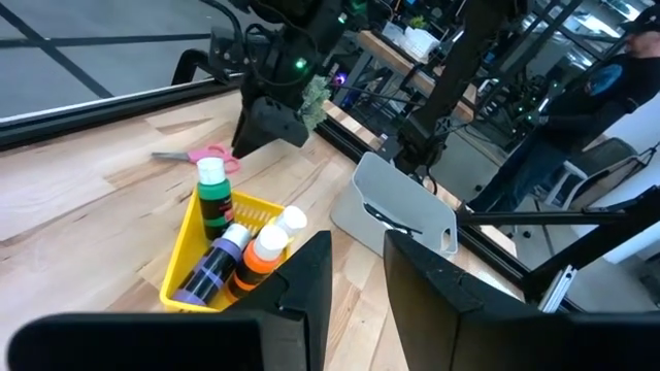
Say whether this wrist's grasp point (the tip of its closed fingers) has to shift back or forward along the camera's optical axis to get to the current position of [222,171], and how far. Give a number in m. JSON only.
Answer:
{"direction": "forward", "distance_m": 0.242}

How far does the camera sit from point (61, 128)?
0.383m

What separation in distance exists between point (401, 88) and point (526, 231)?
237.2cm

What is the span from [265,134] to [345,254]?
221 mm

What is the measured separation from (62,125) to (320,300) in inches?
17.77

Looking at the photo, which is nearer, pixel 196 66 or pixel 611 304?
pixel 196 66

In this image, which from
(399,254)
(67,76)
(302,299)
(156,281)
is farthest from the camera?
(67,76)

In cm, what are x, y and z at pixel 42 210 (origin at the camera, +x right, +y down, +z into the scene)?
(-27.9, 2.1, 31.8)

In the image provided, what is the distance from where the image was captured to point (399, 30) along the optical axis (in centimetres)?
219.8

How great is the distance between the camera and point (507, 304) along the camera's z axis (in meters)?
0.061

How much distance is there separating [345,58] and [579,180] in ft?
7.094

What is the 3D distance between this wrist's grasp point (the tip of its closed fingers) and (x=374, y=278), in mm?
402

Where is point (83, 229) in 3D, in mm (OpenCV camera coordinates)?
(-245, 40, 325)

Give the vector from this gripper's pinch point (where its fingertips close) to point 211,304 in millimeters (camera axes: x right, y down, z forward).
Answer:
(-131, 97, 225)

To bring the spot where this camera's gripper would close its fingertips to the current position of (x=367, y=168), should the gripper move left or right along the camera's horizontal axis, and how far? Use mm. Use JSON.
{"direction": "right", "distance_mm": 54}

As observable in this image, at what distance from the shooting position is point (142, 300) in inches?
12.12

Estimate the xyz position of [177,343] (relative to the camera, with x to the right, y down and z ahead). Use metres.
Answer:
(-0.016, 0.016, 0.035)

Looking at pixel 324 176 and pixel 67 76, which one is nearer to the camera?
pixel 324 176

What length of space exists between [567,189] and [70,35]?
3.750 metres

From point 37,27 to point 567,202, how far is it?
13.022ft

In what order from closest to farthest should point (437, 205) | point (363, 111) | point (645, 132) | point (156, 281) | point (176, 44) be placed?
1. point (156, 281)
2. point (437, 205)
3. point (176, 44)
4. point (363, 111)
5. point (645, 132)

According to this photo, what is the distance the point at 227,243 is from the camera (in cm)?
33.8

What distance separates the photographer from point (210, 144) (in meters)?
0.514

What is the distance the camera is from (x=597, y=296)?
3027mm

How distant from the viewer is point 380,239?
51.7 centimetres

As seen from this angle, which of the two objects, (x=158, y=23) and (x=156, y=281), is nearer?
(x=156, y=281)

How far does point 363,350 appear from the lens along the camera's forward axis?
1.295ft
